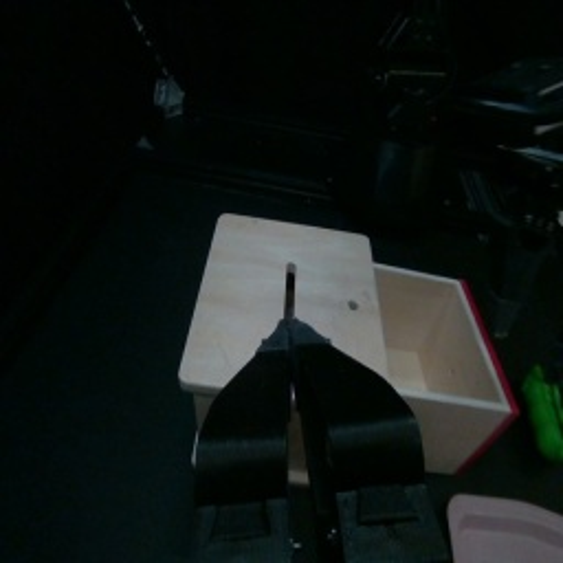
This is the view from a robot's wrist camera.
Relative to the camera, pixel (x=251, y=476) sits at a depth of 70 millimeters.
Checking pixel (x=258, y=185) against pixel (x=256, y=480), the one with less depth is pixel (x=256, y=480).
From where the picture was taken, pixel (x=269, y=495) is about 71 millimeters away.
The distance from the camera to pixel (x=236, y=498) is 70 millimeters.
The z-distance from the camera to pixel (x=276, y=498) is 71 millimeters.
